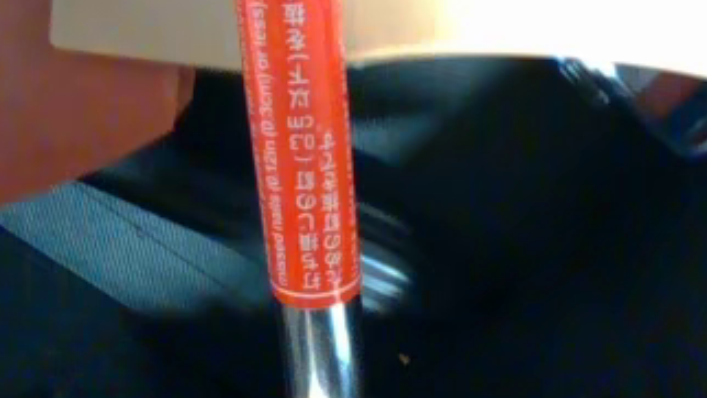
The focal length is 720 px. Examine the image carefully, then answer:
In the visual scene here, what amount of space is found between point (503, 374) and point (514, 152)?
44 millimetres

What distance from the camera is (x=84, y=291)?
151 millimetres

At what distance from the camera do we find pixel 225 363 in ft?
0.535

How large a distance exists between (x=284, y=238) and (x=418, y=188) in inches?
2.67

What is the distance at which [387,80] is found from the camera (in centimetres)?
13.3

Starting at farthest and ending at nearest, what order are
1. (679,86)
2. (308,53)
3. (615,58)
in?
1. (679,86)
2. (615,58)
3. (308,53)

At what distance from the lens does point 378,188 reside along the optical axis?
0.143 m

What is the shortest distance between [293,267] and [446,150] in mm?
67

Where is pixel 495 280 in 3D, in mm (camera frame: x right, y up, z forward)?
(30, -17, 152)

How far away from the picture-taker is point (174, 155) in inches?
5.40

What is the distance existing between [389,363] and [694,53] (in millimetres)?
97

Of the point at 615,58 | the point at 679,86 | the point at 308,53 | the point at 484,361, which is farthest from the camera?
the point at 484,361

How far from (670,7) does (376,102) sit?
5.7 centimetres

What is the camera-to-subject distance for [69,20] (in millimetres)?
96

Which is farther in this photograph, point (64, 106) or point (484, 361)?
point (484, 361)

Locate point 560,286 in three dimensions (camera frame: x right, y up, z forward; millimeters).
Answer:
(41, -18, 145)

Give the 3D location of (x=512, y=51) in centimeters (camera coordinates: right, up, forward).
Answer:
(2.1, 2.0, 9.5)

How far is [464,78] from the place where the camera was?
0.133 m

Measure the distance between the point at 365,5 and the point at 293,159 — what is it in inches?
1.19

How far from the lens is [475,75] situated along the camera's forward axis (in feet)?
0.436

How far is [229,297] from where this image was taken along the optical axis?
0.511 ft

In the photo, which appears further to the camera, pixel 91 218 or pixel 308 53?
pixel 91 218

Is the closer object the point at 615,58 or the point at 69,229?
the point at 615,58
